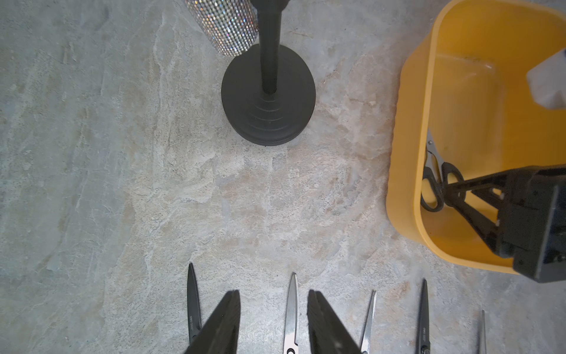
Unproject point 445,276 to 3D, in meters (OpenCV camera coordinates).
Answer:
(0.202, 0.107, 0.238)

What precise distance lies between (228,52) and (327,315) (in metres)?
0.16

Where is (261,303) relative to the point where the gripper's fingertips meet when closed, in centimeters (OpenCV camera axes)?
(-1.9, 8.0, 13.1)

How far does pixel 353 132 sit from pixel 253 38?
0.505ft

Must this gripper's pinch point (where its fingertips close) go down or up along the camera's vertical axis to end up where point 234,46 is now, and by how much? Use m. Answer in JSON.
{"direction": "up", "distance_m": 0.137}

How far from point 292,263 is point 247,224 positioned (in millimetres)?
67

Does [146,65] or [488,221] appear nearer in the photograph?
[488,221]

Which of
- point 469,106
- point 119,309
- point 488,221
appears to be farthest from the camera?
point 469,106

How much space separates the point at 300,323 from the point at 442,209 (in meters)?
0.21

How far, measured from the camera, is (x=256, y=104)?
220 millimetres

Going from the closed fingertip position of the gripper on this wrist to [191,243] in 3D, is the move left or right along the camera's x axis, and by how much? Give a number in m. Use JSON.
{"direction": "left", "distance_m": 0.098}

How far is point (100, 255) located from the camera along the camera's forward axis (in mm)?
220

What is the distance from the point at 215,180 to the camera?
23.0cm

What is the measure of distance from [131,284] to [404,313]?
12.46 inches

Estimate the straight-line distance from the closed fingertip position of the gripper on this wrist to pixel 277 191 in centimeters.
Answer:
14.3

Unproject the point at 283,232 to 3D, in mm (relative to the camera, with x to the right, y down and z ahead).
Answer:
(6, 56, 231)

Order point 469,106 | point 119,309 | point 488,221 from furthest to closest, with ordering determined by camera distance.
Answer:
point 469,106 → point 119,309 → point 488,221

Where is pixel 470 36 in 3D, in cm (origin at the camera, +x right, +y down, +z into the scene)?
(21.6, -15.2, 22.1)

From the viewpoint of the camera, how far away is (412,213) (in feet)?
0.58

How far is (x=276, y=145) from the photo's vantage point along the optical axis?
23.3 centimetres

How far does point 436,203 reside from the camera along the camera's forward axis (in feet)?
0.78

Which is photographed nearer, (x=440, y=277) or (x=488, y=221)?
(x=488, y=221)

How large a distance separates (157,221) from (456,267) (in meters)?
0.36

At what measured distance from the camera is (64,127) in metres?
0.22

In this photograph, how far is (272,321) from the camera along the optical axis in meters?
0.23

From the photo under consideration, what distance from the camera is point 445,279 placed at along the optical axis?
0.24m
